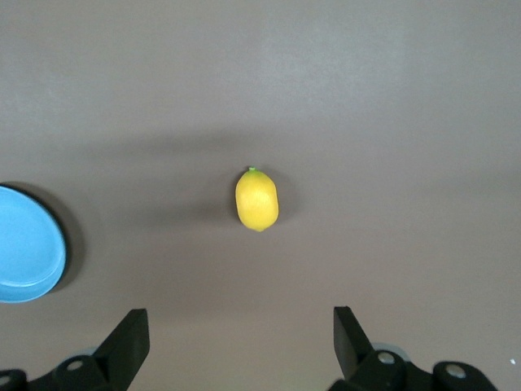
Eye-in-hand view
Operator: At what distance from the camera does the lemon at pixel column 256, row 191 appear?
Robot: The depth is 42.5 cm.
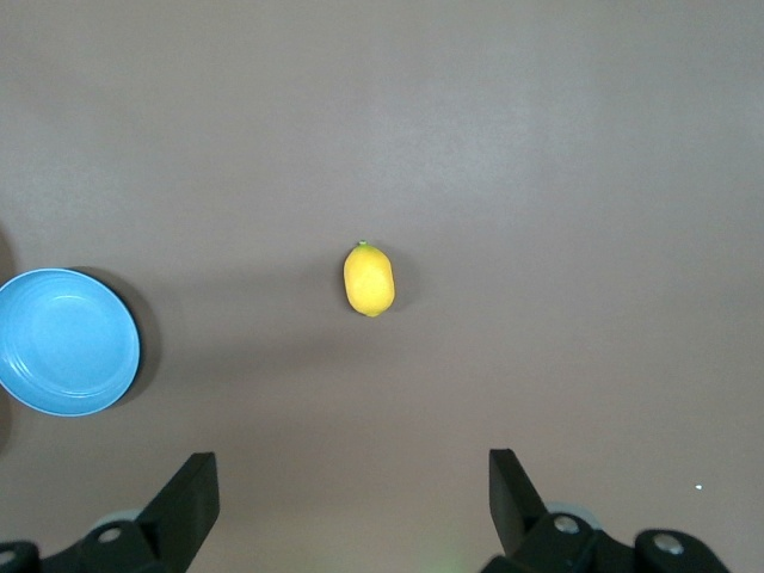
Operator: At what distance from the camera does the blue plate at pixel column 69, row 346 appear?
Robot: The depth is 60.6 cm.
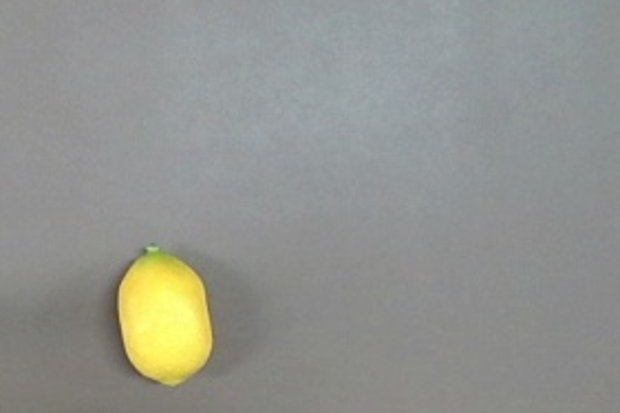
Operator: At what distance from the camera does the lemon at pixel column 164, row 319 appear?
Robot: The depth is 54.0 cm.
